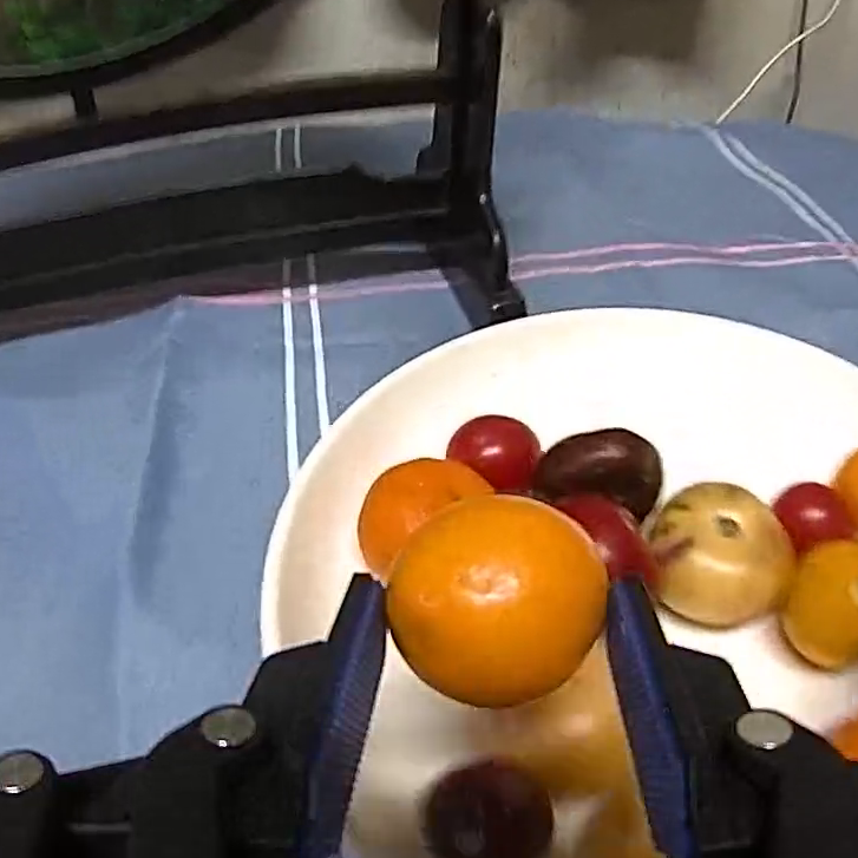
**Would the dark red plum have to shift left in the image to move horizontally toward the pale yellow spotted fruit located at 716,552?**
No.

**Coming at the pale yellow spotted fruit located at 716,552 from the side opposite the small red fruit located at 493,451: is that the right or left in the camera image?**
Right.

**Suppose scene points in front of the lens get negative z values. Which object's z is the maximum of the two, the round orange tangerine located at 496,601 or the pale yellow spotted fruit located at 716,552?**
The round orange tangerine.

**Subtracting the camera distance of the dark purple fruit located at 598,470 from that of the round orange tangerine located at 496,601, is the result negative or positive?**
Negative.

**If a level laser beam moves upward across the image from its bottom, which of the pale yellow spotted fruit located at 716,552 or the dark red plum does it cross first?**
The dark red plum.

